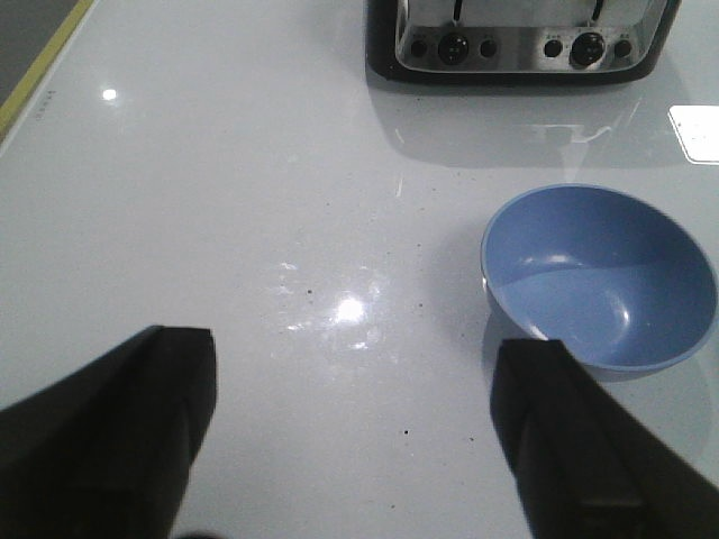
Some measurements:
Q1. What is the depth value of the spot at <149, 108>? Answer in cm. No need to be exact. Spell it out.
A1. fifty-two centimetres

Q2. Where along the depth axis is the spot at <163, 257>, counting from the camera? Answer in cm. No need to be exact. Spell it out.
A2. forty-one centimetres

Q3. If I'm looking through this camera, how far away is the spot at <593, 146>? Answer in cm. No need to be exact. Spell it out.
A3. forty-seven centimetres

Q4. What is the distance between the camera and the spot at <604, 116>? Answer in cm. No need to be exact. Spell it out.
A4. fifty centimetres

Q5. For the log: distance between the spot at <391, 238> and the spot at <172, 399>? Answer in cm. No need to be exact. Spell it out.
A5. thirty-three centimetres

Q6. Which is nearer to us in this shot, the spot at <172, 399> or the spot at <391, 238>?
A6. the spot at <172, 399>

